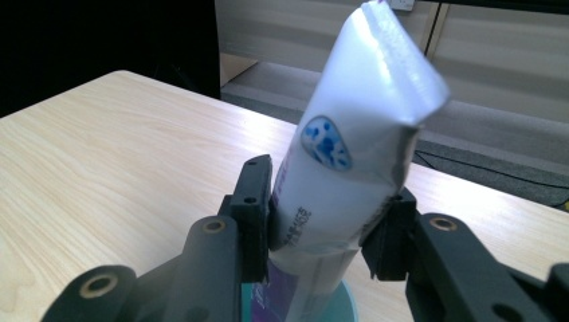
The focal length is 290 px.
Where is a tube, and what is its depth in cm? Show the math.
Location: (349, 181)
Opposite edges: (289, 147), (394, 195)
Size in pixels = √((394 − 289)² + (195 − 147)²) = 115 px
True size ≈ 2.8 cm
Depth = focal length × true size ÷ size in pixels = 290 × 2.8 ÷ 115 = 7.1 cm
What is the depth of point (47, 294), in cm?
26.0
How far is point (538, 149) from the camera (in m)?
1.38
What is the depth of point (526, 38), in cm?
105.4
